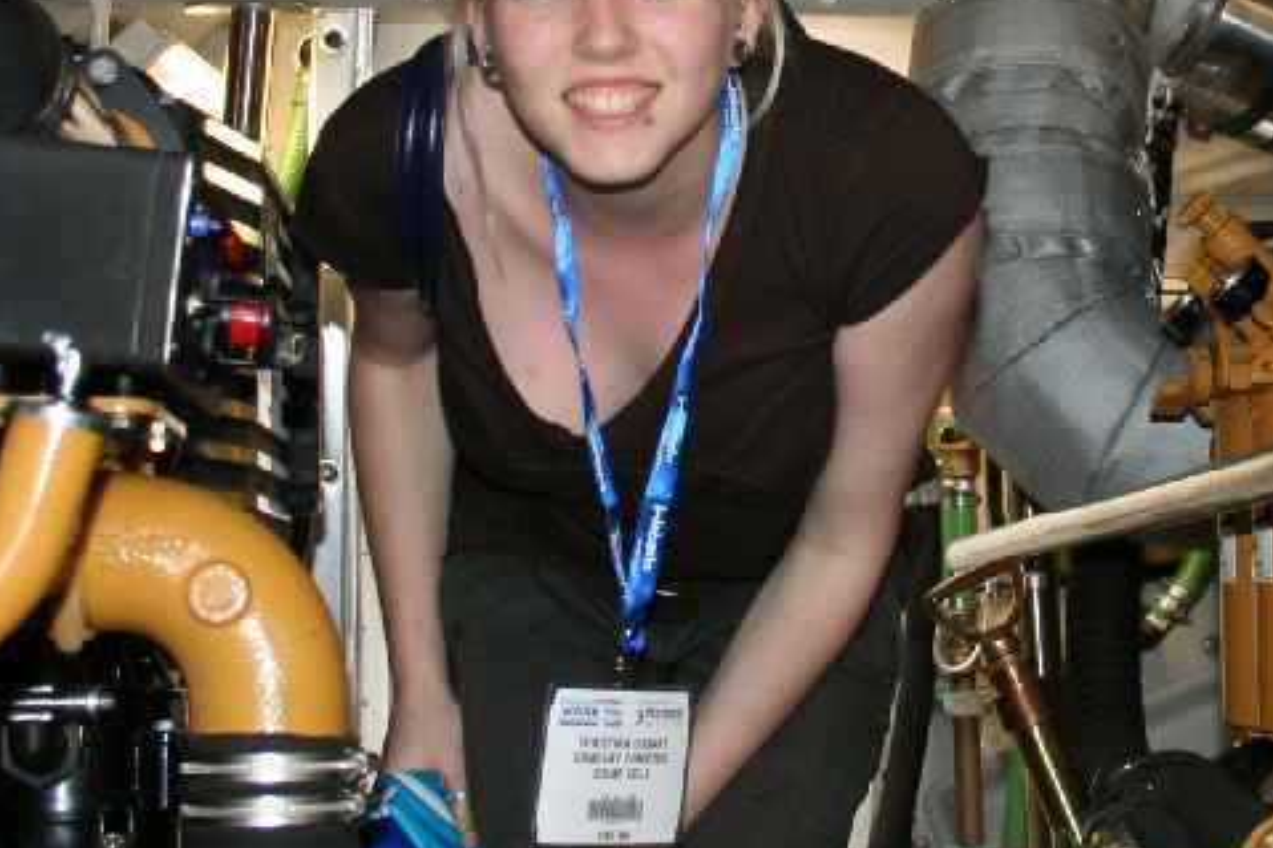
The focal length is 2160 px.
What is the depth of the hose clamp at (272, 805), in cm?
143.9
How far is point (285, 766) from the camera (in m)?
1.444
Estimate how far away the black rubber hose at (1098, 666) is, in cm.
313.3
